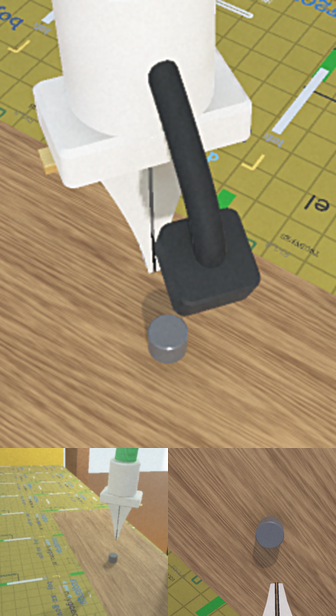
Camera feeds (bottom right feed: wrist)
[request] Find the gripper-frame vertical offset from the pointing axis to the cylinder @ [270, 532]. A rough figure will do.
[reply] Up 1cm
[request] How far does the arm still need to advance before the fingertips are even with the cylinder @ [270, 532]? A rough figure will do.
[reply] 6cm
